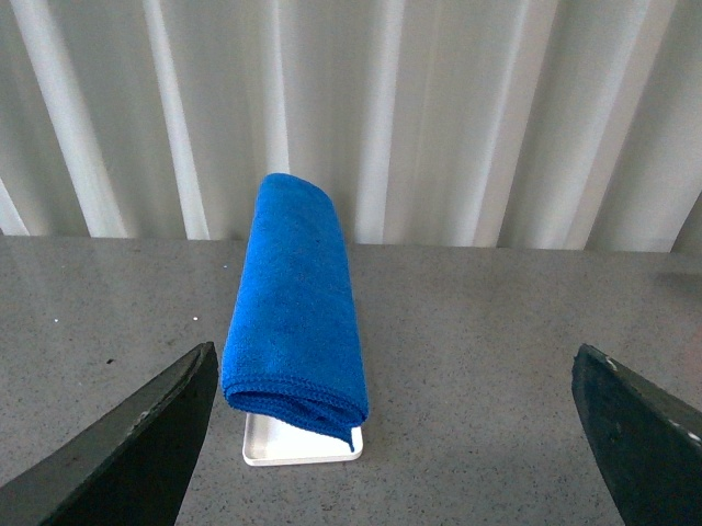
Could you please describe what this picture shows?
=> A folded blue cloth lies over a small white object on a speckled grey surface, with a pale curtain behind and two dark gripper fingers at the sides.
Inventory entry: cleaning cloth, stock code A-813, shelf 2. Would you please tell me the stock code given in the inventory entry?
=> The stock code is A-813.
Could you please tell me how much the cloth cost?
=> I can't tell from the photo.
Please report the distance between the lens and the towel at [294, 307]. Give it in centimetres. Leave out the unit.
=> 33.5
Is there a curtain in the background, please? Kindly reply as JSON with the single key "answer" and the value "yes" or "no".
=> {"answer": "yes"}
